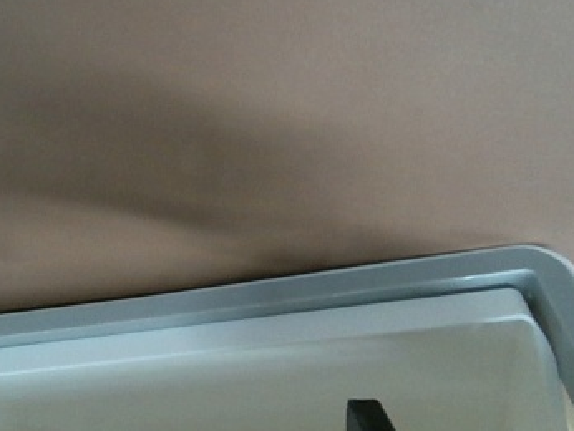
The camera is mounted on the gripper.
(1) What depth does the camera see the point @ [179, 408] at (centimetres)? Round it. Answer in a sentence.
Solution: The point @ [179, 408] has a depth from the camera of 22 centimetres.
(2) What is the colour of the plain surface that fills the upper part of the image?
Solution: Brownish tan
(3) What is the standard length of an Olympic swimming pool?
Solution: 50 metres
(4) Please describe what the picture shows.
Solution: The picture shows a close view of a pale, grey-rimmed object with a rounded corner against a plain brownish surface marked by soft shadows, with a dark tip at the bottom edge.
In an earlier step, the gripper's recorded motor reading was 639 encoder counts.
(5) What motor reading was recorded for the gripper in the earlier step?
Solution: 639 encoder counts
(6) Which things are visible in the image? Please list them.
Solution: A brownish surface, a pale object with a raised grey rim, and a small dark object at the bottom edge are visible.
